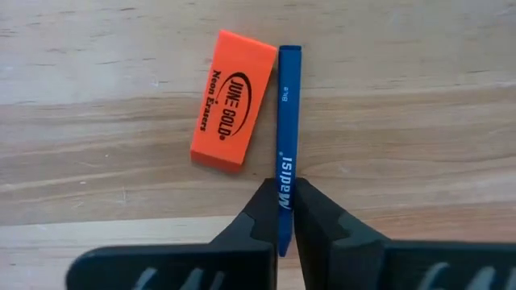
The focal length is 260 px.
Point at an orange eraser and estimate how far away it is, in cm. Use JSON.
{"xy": [244, 56], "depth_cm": 8.2}
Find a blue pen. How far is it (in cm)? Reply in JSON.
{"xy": [289, 63], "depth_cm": 8.4}
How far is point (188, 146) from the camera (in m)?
0.10
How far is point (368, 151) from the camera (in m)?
0.10
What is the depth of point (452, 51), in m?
0.09
